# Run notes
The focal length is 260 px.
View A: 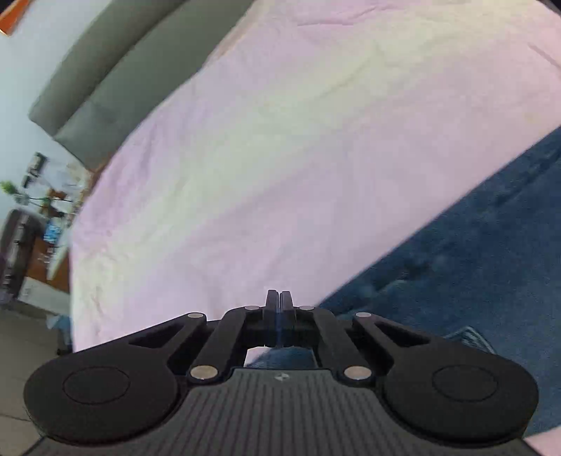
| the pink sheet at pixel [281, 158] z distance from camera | 0.38 m |
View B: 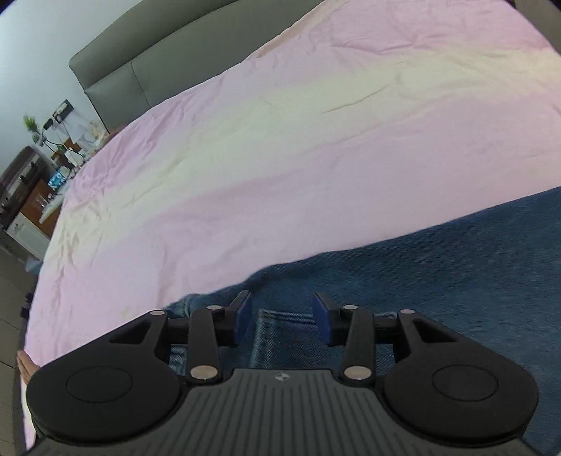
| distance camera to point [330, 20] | 0.62 m |
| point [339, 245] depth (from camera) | 0.28 m |
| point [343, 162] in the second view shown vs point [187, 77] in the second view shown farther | point [187, 77] in the second view shown |
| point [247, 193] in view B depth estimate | 0.38 m |
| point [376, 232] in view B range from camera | 0.27 m |
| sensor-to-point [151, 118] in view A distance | 0.66 m |
